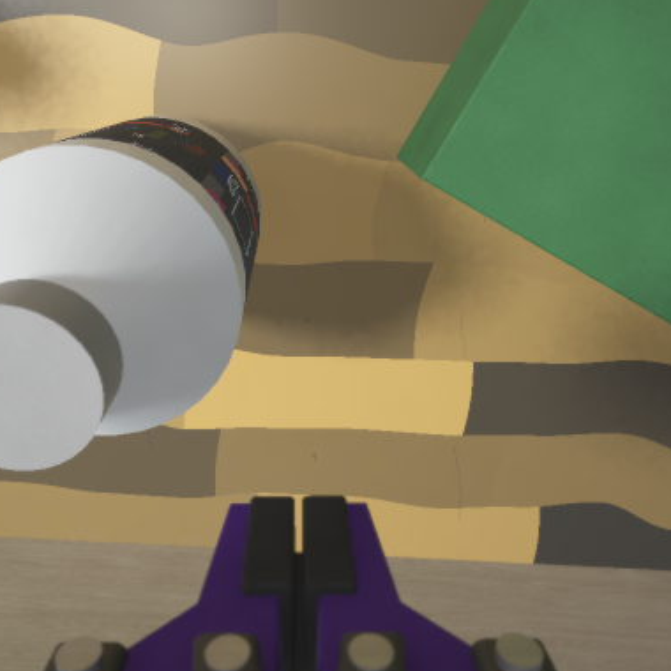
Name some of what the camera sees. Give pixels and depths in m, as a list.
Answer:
- bottle [89, 290]: 0.114 m

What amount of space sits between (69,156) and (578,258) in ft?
0.470

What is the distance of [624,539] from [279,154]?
229 millimetres

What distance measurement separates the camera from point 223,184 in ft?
0.552

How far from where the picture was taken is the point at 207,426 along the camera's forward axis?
0.267m

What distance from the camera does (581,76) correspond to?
17.6 centimetres

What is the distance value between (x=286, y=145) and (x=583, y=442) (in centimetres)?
17.4

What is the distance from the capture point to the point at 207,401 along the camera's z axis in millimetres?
263

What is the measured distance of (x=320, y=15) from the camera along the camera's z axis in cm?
21.2

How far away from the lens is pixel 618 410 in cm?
27.5

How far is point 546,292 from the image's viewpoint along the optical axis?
253 mm

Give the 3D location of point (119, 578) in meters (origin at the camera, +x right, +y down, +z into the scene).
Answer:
(-0.412, 0.462, 1.212)

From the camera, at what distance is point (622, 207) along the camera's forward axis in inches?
7.50

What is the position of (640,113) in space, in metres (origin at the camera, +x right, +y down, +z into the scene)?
(0.083, -0.060, 0.181)
